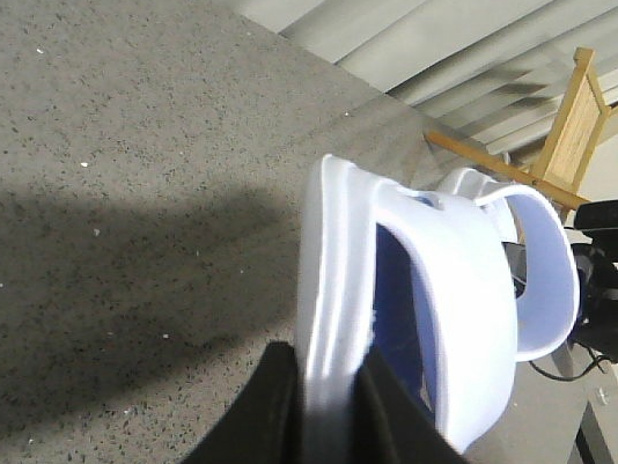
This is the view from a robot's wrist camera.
**Okay, the spot at <392, 230> versus the spot at <441, 7>: which one's closer to the camera? Return JSON.**
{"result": "spot at <392, 230>"}

**what depth is the spot at <29, 163> at
Answer in cm. Round it. Return JSON.**
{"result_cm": 30}

**Does the spot at <221, 169> appear deeper in the image than the spot at <104, 384>? Return JSON.**
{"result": true}

**Based on this photo, what's the distance between the spot at <70, 282> and the spot at <221, 169> (cm)? Round it. Return JSON.**
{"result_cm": 17}

**Give me the range from the camera to the spot at <70, 282>. Answer in cm. Round it. Return JSON.**
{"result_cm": 29}

**Range to the spot at <265, 169> (cm)? Round it. Return JSON.**
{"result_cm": 50}

**Give the 3D distance separating the spot at <392, 230> and the spot at <29, 163>. Answer in cm. Round it. Return JSON.**
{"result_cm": 23}

**How distant is the spot at <265, 169> from the spot at <104, 384> (cm)? Round it. Return JSON.**
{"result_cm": 25}

